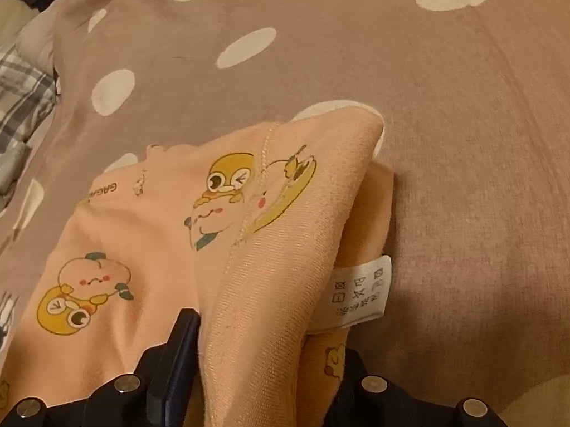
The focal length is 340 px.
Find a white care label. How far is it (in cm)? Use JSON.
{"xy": [357, 292], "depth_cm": 9.7}
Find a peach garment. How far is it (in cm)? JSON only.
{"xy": [168, 224], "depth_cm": 15.3}
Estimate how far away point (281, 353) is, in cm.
7.7
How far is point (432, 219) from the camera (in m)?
0.111
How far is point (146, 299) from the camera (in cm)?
13.7
